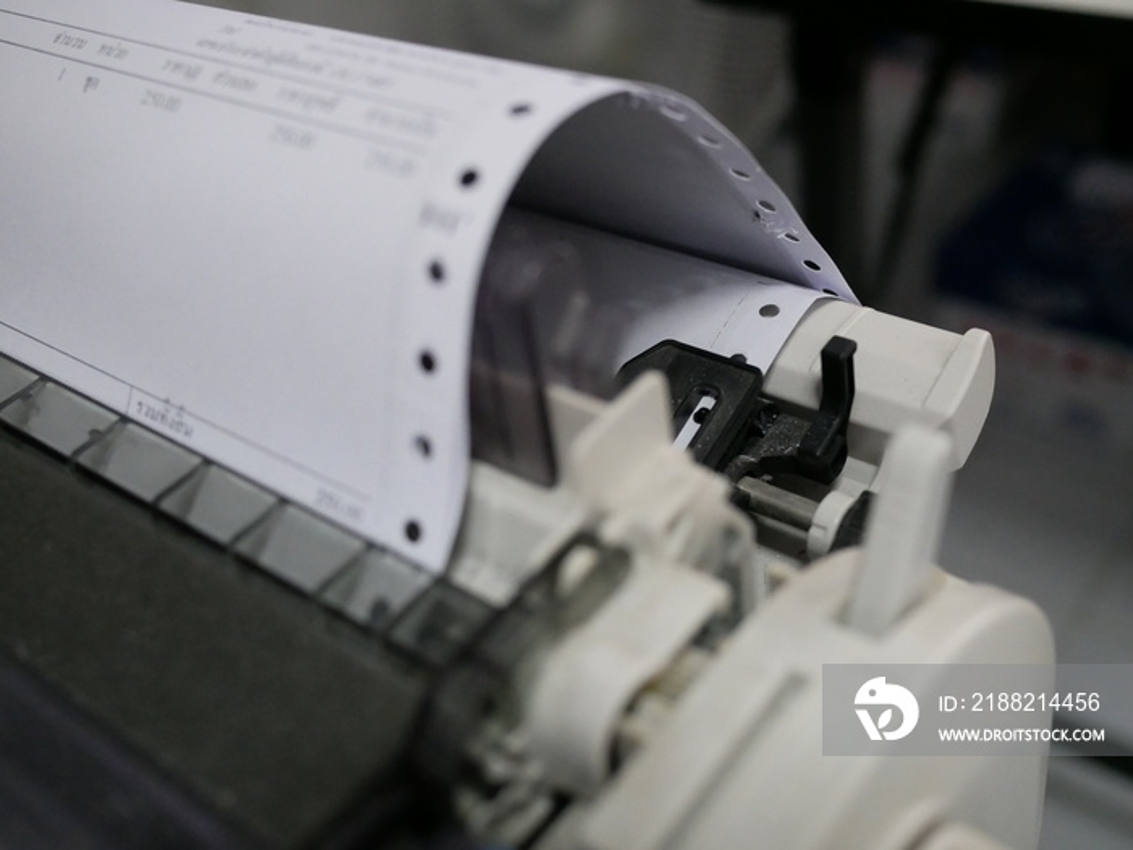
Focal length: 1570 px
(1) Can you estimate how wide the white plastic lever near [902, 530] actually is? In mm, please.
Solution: 10
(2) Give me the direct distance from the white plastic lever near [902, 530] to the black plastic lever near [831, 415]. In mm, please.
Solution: 62
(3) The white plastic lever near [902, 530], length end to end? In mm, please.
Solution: 28
